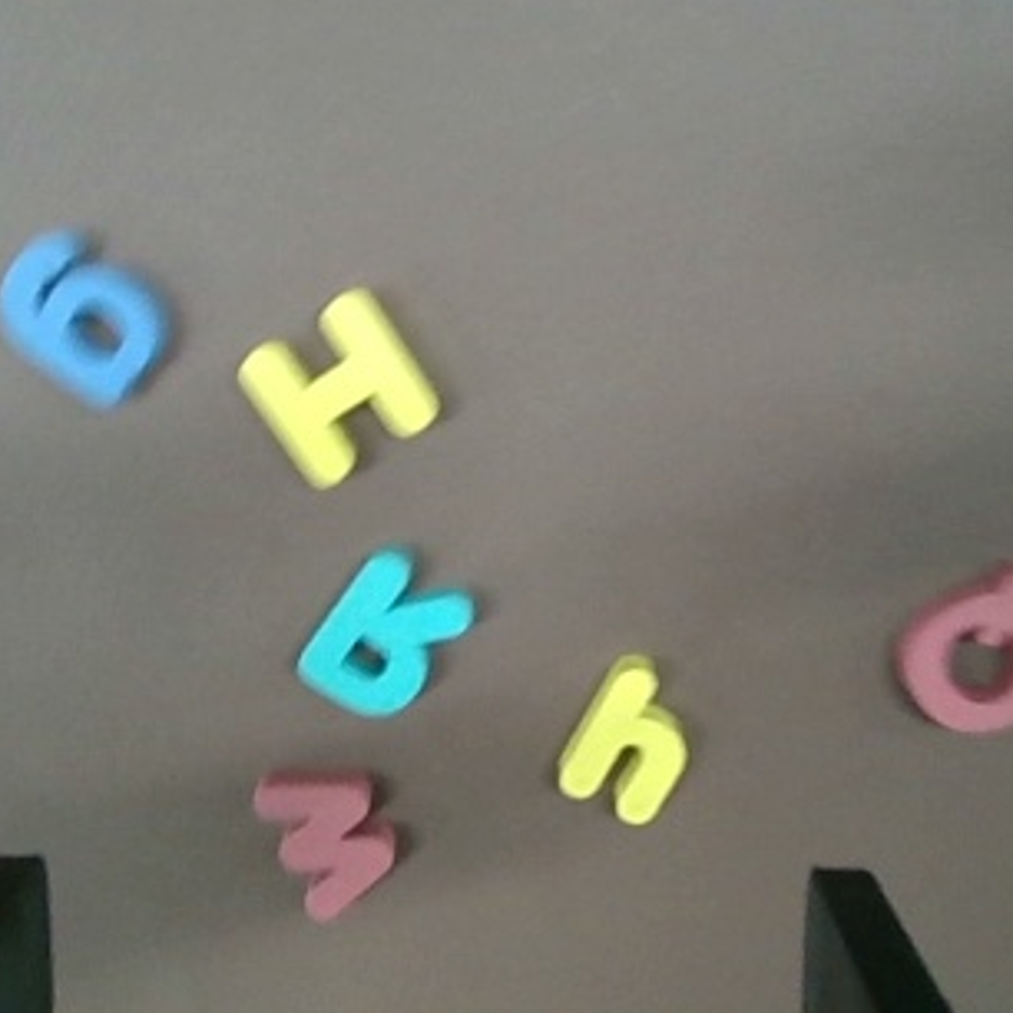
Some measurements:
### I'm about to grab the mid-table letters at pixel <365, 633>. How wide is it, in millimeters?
25 millimeters

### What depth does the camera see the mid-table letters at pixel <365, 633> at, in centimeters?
Maybe 27.5 centimeters.

